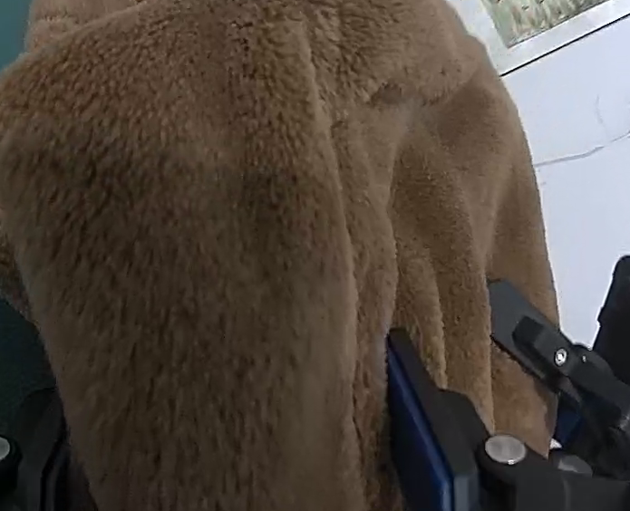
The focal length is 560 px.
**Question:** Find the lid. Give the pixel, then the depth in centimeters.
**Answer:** I can't tell, because I don't see any lid.

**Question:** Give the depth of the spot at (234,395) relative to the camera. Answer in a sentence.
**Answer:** Its depth is about 8.2cm.

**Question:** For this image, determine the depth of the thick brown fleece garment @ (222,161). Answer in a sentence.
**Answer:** The camera is 8.4cm from the thick brown fleece garment @ (222,161).

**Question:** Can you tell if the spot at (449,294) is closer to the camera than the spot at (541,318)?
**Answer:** Yes.

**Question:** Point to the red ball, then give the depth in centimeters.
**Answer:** I can't tell, because I don't see any red ball.

